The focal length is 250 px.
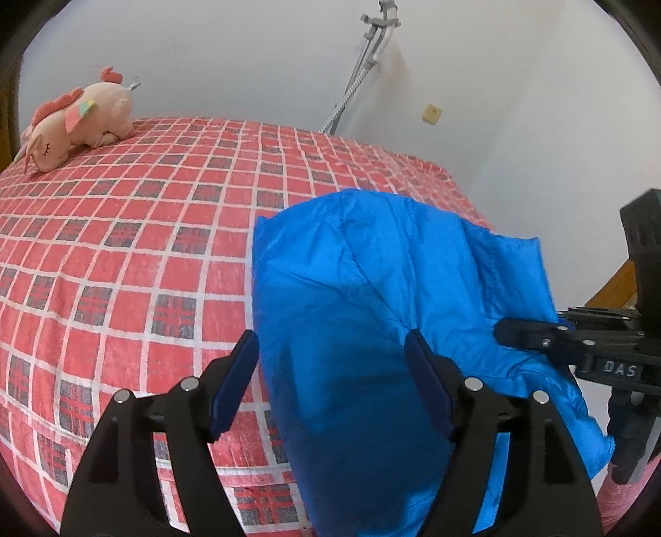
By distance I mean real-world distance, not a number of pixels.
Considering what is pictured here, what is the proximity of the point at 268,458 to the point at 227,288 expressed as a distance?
160 millimetres

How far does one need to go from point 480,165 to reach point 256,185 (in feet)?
4.685

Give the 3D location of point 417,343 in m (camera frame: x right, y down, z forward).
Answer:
(0.037, 0.031, 0.102)

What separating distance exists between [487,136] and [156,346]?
1.608 m

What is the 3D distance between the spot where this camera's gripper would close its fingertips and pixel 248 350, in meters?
0.046

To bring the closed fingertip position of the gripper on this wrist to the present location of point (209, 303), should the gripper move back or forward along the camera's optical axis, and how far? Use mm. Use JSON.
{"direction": "forward", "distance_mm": 85}

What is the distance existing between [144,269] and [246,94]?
920mm

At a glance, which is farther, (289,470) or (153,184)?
(153,184)

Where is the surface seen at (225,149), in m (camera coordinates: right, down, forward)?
(-0.208, -0.241, 0.428)

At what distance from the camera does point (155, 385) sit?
14.7 cm

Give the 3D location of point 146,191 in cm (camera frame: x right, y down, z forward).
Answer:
(-26.8, -11.7, 28.3)

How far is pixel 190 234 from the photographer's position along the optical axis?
262mm

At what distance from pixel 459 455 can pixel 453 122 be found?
1.396 m

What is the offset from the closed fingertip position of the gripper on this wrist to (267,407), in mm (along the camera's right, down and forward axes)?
(-49, 71, 42)

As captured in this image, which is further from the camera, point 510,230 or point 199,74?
point 510,230

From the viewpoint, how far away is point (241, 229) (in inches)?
11.65

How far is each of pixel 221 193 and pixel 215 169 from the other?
0.075 meters

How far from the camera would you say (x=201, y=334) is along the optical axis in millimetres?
193

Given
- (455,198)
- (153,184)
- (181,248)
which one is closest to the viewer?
(181,248)

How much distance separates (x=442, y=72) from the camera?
2.662ft

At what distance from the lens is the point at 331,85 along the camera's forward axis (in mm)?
826

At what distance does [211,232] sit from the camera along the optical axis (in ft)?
0.904

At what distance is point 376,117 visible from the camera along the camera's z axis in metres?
0.979

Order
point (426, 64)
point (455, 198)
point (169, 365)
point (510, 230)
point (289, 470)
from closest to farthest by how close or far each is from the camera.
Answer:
point (289, 470) → point (169, 365) → point (455, 198) → point (426, 64) → point (510, 230)

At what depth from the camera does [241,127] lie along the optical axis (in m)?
0.539

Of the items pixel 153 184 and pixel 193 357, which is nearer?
pixel 193 357

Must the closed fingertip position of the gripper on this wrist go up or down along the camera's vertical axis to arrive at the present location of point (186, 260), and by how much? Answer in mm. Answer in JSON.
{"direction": "up", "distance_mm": 46}
